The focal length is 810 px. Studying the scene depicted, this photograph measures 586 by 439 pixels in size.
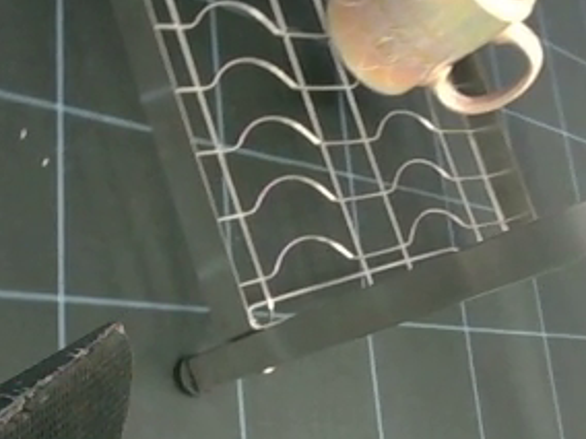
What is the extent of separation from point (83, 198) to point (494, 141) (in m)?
0.310

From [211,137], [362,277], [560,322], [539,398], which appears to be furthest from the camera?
[560,322]

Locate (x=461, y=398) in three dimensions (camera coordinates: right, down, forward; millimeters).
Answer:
(125, 133, 586)

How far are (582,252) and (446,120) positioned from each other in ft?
1.136

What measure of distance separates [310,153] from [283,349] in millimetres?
159

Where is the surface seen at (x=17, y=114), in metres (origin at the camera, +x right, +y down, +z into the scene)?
(-0.143, -0.055, 0.447)

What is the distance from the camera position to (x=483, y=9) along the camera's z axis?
0.478 m

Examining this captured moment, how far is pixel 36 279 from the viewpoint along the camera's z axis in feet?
1.386

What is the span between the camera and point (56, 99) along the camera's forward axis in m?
0.464

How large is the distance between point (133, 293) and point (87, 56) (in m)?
0.142

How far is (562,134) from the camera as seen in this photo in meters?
0.811

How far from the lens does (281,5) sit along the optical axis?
1.793ft

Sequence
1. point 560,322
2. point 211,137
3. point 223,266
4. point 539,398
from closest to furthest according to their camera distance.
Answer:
point 223,266 → point 211,137 → point 539,398 → point 560,322

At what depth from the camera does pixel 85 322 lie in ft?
1.412

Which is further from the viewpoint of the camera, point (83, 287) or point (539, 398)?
point (539, 398)

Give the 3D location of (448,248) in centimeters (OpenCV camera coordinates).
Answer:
(11.1, 2.1, 56.6)

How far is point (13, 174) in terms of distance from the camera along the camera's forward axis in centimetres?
43.4

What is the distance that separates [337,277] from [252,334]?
0.105m

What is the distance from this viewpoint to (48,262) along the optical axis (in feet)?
1.408

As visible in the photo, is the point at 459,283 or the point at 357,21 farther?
the point at 357,21

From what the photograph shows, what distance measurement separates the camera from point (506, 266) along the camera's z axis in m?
0.294

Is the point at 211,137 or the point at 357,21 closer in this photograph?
the point at 211,137
